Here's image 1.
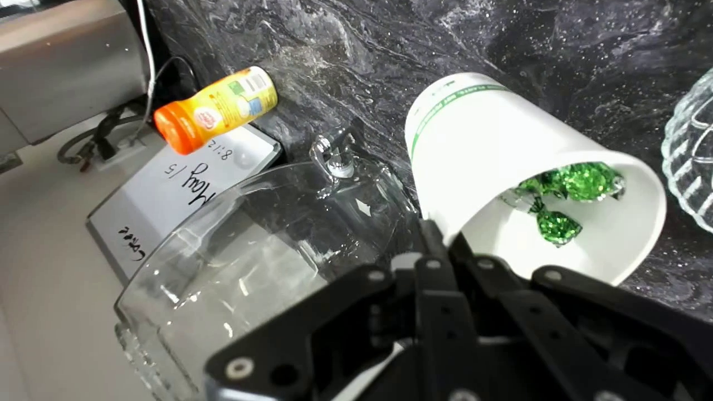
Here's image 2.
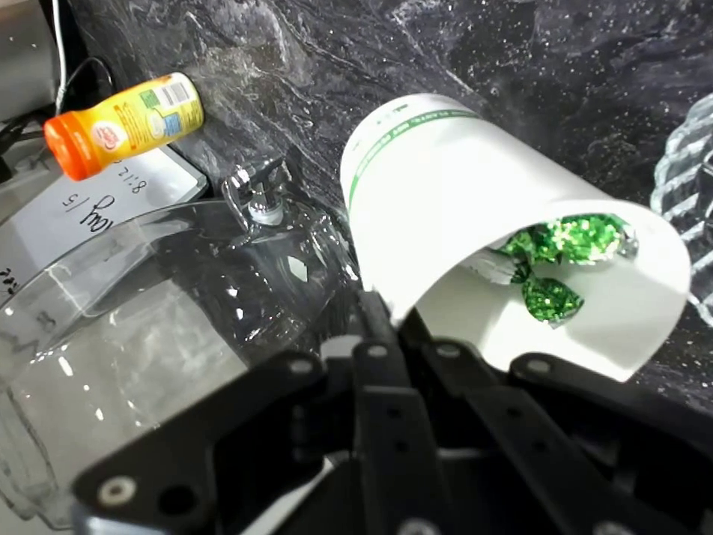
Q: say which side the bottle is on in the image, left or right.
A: left
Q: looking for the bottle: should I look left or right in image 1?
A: left
